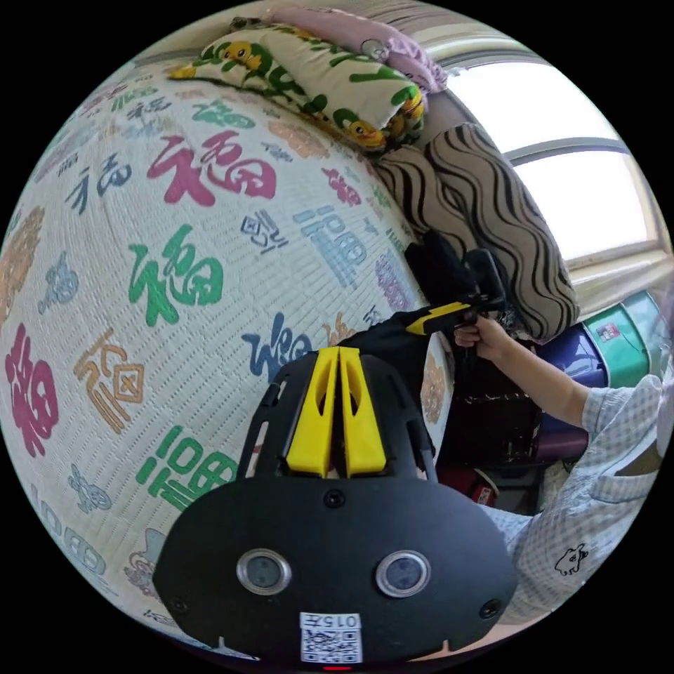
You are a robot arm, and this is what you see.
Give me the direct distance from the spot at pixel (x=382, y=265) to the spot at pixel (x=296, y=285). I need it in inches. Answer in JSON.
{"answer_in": 11.5}

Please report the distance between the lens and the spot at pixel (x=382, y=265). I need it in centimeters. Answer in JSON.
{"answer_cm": 48.9}

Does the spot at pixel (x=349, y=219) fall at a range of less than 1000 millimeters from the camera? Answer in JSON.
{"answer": true}

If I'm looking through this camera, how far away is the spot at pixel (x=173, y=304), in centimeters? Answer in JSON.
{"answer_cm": 17.3}

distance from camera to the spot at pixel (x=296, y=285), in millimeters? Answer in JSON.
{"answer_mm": 292}

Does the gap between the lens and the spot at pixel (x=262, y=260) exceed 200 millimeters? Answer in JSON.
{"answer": true}

